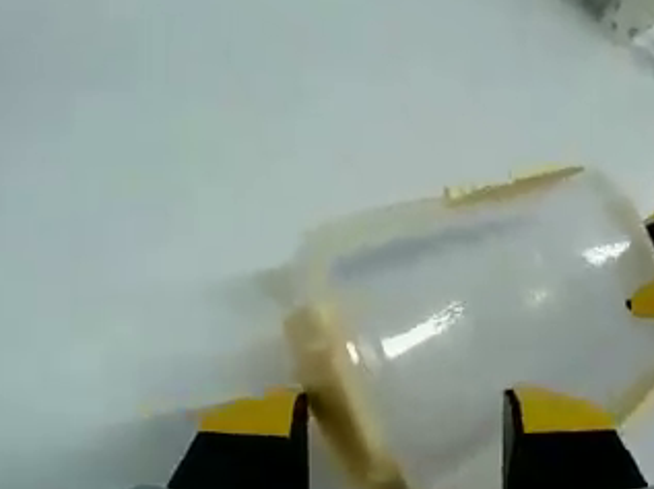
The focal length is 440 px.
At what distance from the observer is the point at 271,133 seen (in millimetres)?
221

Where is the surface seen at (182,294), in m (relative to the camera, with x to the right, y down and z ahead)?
(-0.062, 0.022, 0.178)

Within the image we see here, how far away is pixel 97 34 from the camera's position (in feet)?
0.67

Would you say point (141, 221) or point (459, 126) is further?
point (459, 126)

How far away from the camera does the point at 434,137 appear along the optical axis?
0.26 meters

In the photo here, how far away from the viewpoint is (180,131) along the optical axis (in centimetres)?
20.4

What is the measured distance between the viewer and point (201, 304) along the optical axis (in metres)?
0.18

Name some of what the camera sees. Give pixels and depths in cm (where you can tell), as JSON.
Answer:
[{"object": "container", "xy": [475, 320]}, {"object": "white table", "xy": [83, 42], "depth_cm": 20.1}]

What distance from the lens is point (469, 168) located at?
0.26 metres

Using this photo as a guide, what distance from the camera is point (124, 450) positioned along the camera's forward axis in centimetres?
14.6

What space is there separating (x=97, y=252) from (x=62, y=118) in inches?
2.86

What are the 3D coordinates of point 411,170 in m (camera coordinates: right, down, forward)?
(0.047, -0.042, 0.241)

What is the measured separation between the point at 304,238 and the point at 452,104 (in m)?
0.15

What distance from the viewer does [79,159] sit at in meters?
0.18

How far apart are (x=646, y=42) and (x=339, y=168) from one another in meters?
0.63

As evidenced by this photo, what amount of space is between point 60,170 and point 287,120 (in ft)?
0.40

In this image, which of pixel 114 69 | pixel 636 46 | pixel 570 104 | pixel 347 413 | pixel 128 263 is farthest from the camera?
pixel 636 46

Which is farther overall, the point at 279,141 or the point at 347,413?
the point at 279,141
